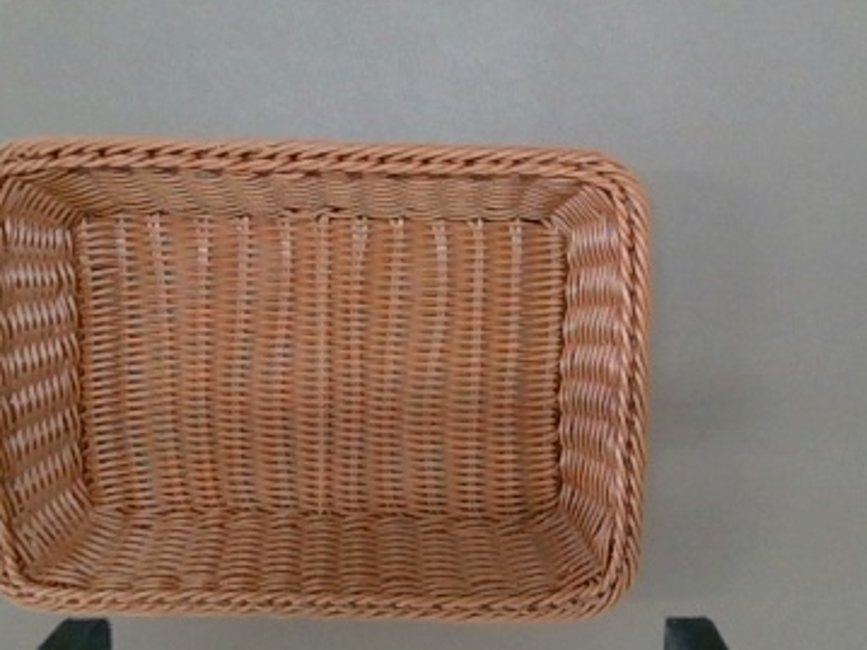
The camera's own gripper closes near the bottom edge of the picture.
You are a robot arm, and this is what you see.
Q: Along the approach direction, how far must the gripper still advance to reach the brown basket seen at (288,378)?
[1] 76 centimeters
[2] 36 centimeters
A: 2
Q: Relative to the TCP, is the brown basket off to the right?
[1] Yes
[2] No
A: 2
